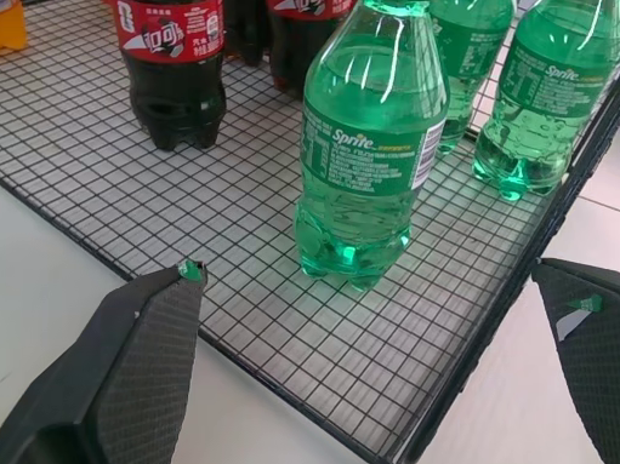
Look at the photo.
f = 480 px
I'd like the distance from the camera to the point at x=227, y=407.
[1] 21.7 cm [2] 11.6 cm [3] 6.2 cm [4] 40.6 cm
1
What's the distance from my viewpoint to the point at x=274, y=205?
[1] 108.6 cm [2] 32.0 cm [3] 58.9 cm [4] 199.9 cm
2
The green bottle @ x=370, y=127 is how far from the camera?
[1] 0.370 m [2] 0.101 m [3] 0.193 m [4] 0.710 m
3
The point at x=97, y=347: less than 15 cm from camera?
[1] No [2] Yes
2
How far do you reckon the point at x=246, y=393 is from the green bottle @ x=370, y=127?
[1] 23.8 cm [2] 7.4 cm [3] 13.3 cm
3
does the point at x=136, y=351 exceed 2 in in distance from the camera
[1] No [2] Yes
2
